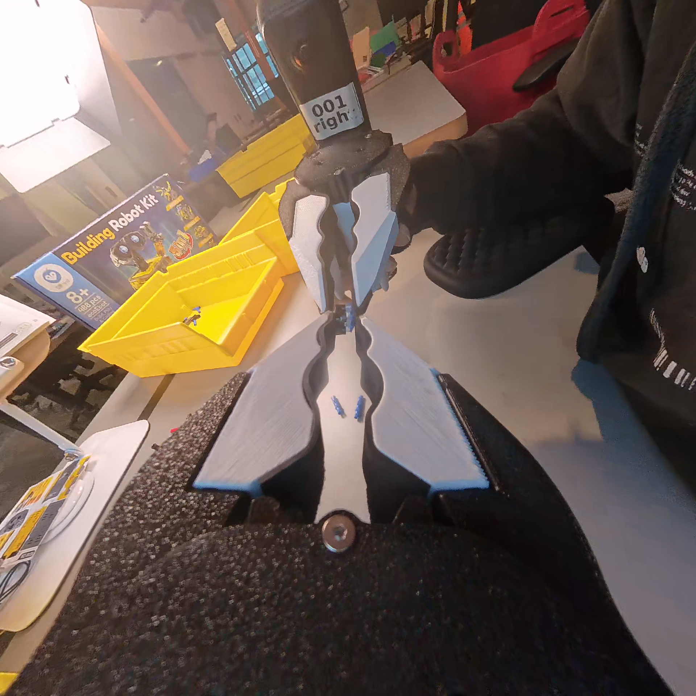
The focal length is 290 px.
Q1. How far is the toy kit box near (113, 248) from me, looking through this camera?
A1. Close to 54.7 cm.

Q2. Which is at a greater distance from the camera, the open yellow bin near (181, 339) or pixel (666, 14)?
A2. The open yellow bin near (181, 339), it's more distant.

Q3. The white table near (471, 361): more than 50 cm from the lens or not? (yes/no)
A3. no

